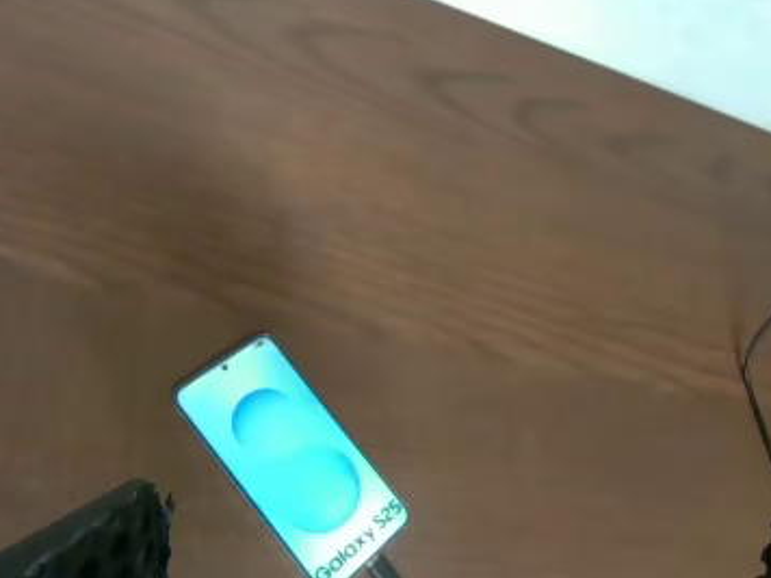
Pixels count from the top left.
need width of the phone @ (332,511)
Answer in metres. 0.066 m.
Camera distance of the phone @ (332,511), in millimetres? 405 mm.
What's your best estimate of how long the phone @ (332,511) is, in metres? 0.144 m.
